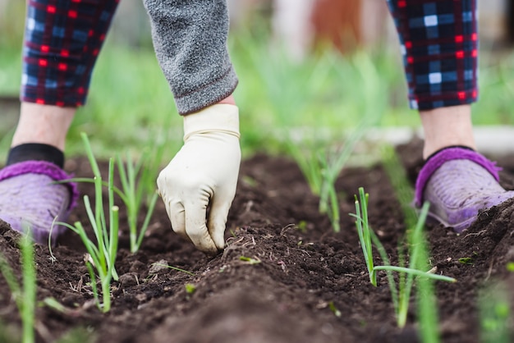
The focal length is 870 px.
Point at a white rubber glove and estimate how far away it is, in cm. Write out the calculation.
Location: (203, 176)
Edges: (196, 247), (217, 104)
Span in the image = √((217 - 196)² + (247 - 104)²) = 145 px
Real span ≈ 16.6 cm
Distance = focal length × real span / span in the image = 870 × 16.6 / 145 = 99.6 cm
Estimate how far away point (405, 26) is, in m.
1.20
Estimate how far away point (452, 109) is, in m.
1.20
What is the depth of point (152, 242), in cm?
117.5
